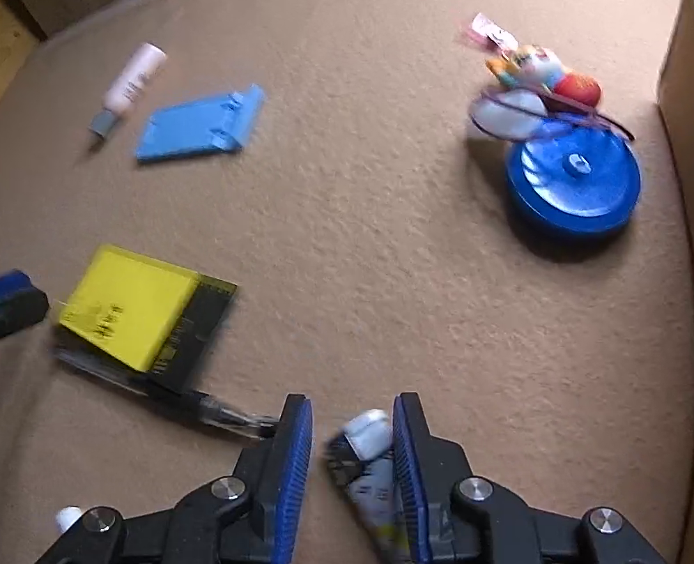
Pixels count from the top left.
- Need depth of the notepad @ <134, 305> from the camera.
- 17.7 cm
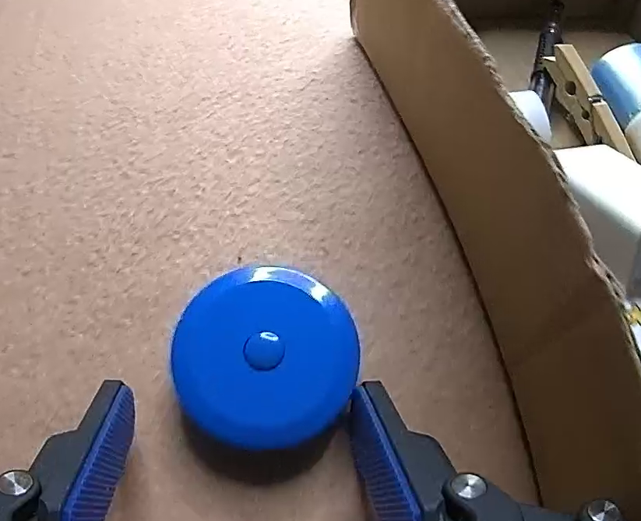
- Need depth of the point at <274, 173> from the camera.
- 16.0 cm
